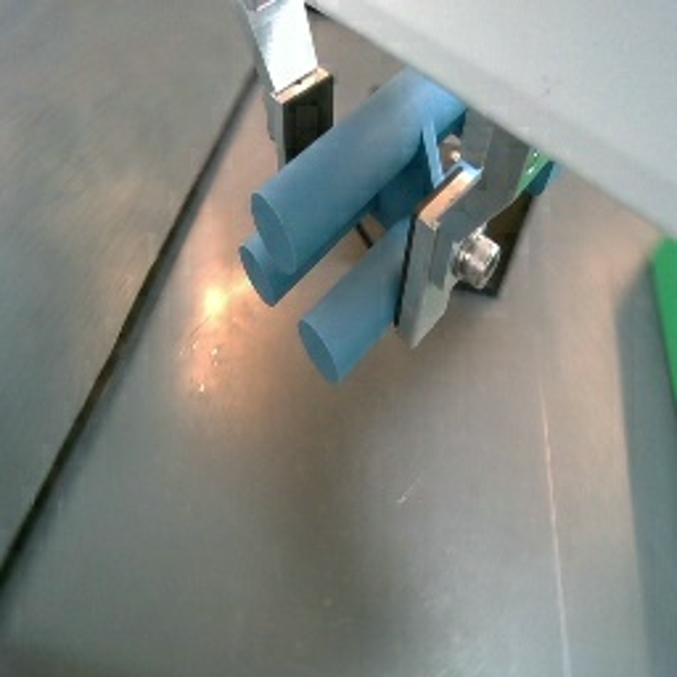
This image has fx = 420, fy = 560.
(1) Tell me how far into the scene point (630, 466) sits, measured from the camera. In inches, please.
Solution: 8.7 inches.
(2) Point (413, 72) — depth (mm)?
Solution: 133 millimeters.
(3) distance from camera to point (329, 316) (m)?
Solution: 0.122 meters.
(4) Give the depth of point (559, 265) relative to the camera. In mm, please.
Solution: 292 millimeters.
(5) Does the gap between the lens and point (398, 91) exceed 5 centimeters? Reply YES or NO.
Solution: YES.
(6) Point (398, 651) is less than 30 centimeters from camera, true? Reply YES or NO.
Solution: YES.
